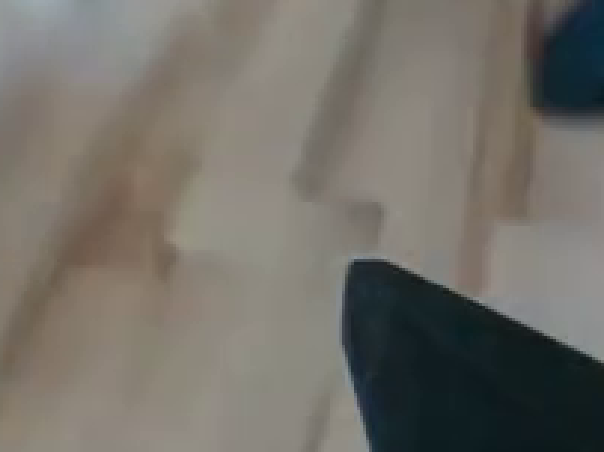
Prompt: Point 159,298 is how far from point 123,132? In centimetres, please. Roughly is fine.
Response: 12 centimetres

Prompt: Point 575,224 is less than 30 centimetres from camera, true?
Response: No

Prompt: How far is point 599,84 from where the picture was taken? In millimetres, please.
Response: 237 millimetres.

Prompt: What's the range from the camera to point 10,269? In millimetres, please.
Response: Depth: 416 millimetres.

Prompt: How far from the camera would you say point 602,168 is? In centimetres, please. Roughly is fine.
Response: Point 602,168 sits about 45 centimetres away.

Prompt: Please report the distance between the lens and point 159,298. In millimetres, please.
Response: Somewhere near 402 millimetres.

